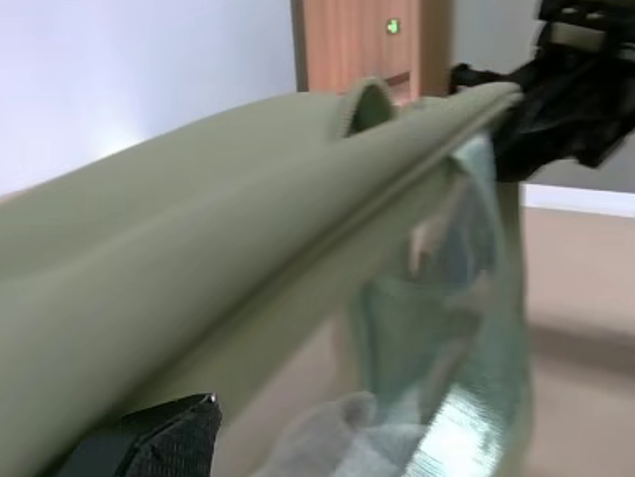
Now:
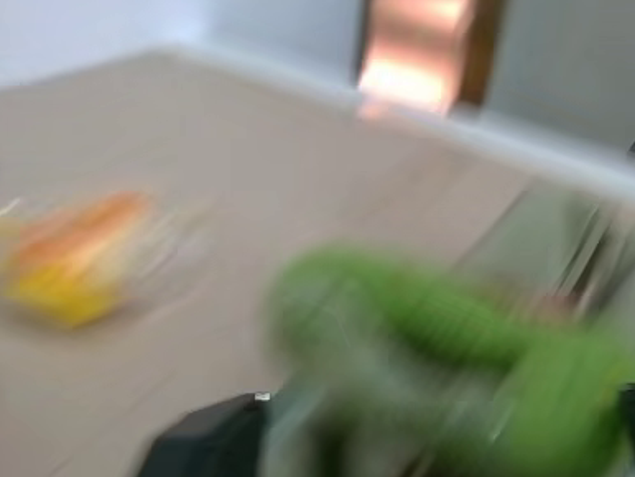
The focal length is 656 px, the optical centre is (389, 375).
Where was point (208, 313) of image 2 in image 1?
hidden
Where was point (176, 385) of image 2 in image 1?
hidden
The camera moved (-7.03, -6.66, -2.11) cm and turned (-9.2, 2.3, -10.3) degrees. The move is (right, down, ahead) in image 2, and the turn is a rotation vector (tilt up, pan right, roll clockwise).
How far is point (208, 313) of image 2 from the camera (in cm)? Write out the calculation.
Match in image 1: hidden, so can't triangulate
Depth ≈ 38.7 cm
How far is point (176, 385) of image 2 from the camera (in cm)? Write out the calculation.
Match in image 1: hidden, so can't triangulate
Depth ≈ 34.0 cm
